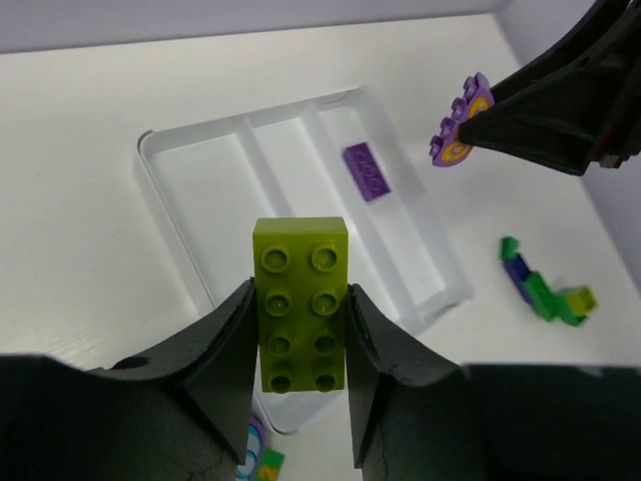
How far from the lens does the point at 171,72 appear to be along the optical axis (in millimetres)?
381

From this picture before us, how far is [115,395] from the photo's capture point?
0.148ft

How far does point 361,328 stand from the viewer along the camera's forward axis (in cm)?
10.1

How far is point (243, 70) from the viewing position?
421 millimetres

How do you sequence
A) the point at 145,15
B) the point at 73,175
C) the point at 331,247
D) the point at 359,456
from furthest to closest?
the point at 145,15 → the point at 73,175 → the point at 331,247 → the point at 359,456

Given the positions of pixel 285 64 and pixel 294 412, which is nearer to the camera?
pixel 294 412

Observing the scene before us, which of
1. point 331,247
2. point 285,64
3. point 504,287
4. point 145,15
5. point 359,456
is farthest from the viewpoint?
point 504,287

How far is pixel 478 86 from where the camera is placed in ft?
0.858

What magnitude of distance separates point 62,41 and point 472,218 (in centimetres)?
49.0

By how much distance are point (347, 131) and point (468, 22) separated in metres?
0.384

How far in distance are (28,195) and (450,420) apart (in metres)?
0.355

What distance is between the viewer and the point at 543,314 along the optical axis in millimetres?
518

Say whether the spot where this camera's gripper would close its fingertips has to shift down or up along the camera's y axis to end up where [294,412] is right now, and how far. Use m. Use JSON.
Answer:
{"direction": "down", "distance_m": 0.129}

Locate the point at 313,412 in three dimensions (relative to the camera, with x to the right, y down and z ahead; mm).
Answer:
(-4, 144, 332)

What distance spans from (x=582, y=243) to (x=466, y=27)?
1.331 ft

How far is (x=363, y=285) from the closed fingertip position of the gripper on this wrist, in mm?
270

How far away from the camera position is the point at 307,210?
405mm

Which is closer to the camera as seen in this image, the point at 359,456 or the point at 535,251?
the point at 359,456

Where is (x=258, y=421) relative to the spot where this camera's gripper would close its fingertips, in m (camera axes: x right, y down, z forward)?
(-0.041, 0.121, 0.154)

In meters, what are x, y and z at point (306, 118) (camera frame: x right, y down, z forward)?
(-0.013, -0.134, 0.423)

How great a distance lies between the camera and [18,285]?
0.922ft

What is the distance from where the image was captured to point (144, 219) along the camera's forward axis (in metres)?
0.333

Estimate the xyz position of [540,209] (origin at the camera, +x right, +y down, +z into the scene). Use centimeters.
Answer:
(34.4, -5.1, 60.5)

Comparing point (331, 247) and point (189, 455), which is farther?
point (331, 247)

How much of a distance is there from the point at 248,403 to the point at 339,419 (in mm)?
275

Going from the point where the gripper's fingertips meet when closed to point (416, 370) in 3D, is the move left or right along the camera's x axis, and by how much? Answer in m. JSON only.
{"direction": "right", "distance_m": 0.023}

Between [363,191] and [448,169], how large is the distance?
172 millimetres
